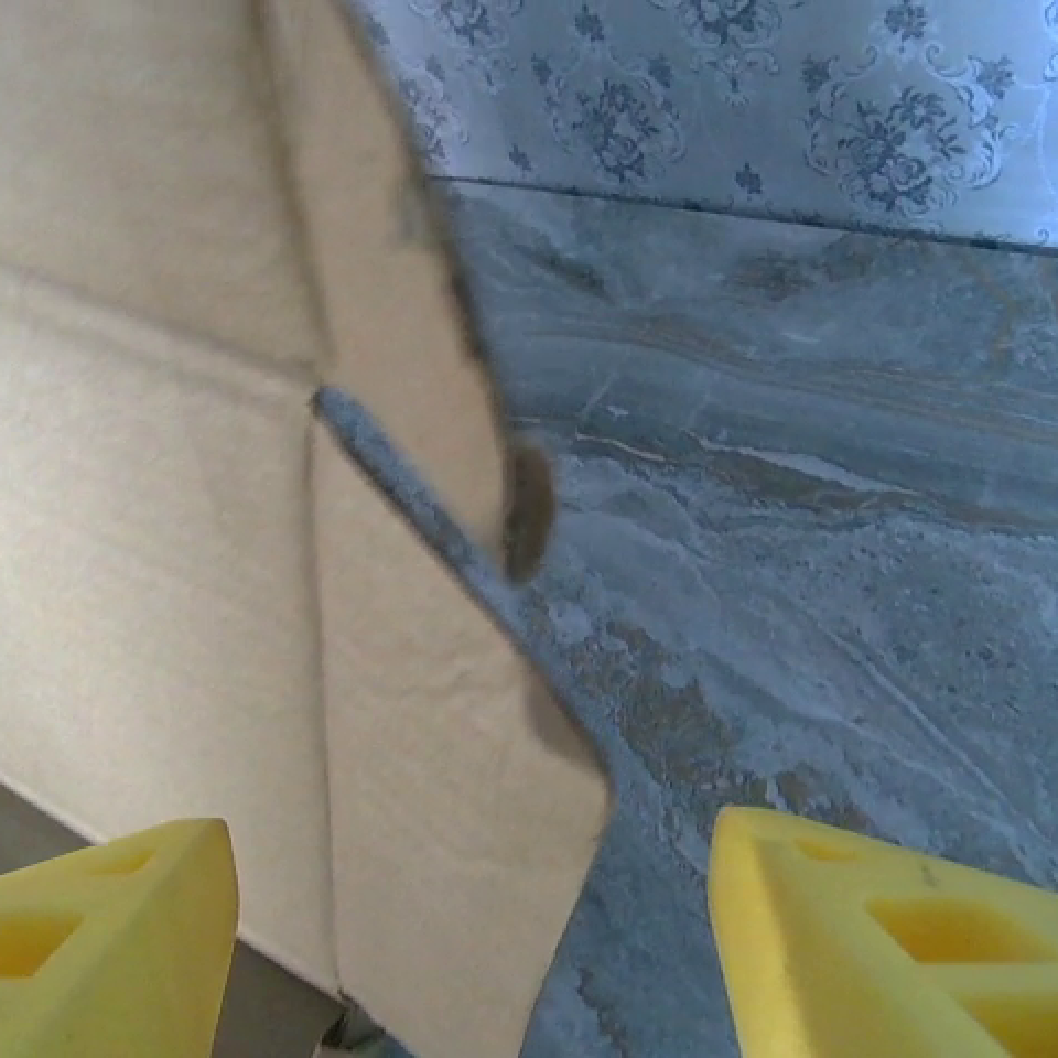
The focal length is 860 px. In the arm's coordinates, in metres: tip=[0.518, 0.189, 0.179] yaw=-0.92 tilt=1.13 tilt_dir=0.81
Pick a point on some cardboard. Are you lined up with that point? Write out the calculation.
Cardboard: at (76, 252)
Going straight down, the gripper lands at: (685, 1038)
Error right in the picture ≈ -0.038 m
Error up in the picture ≈ 0.068 m
Picture right, in the arm's axes = (cos(yaw), sin(yaw)) = (cos(-0.92), sin(-0.92)) = (0.606, -0.796)
Picture up, in the arm's axes = (-sin(yaw), cos(yaw)) = (0.796, 0.606)
Move = error right * picture right + error up * picture up = -0.038 * (0.606, -0.796) + 0.068 * (0.796, 0.606) = (0.031, 0.071) m
Target = tip + move = (0.518, 0.189) + (0.031, 0.071) = (0.549, 0.260) m
Length of the move = sqrt(0.031^2 + 0.071^2) = 0.077 m
Lined up (within 0.02 m)? 0.077 >= 0.02, so no
